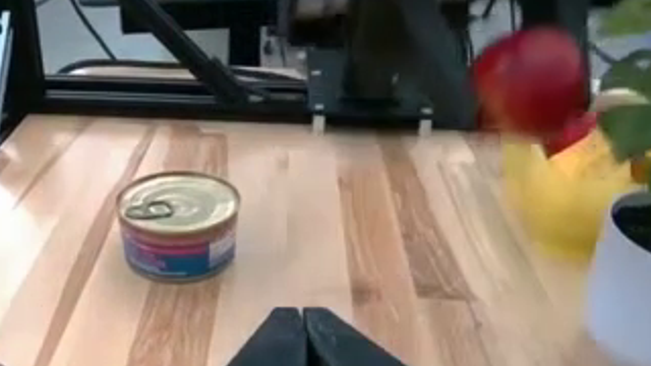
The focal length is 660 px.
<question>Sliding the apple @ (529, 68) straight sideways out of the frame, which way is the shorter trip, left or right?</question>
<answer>right</answer>
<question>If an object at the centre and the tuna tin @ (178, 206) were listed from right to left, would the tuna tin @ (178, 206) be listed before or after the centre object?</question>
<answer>after</answer>
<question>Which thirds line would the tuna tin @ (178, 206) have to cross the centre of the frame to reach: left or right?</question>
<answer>right</answer>
